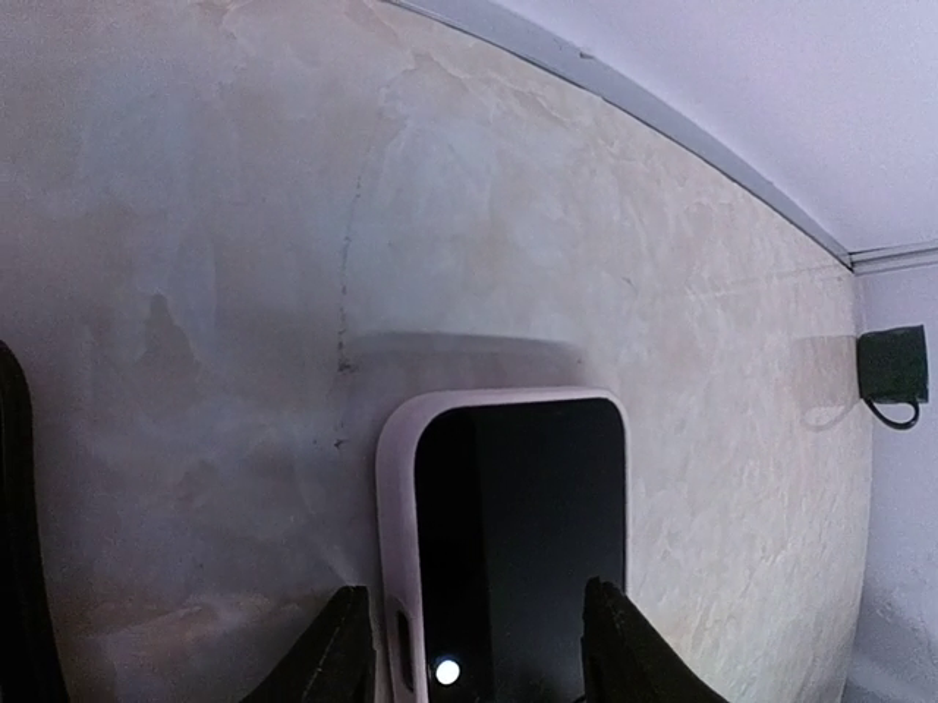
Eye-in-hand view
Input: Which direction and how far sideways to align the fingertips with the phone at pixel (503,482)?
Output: right 0.6 cm
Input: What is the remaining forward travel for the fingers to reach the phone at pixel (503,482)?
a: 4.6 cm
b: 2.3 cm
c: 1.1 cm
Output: b
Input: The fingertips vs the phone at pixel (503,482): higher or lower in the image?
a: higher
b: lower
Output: b
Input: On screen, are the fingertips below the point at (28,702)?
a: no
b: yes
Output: a
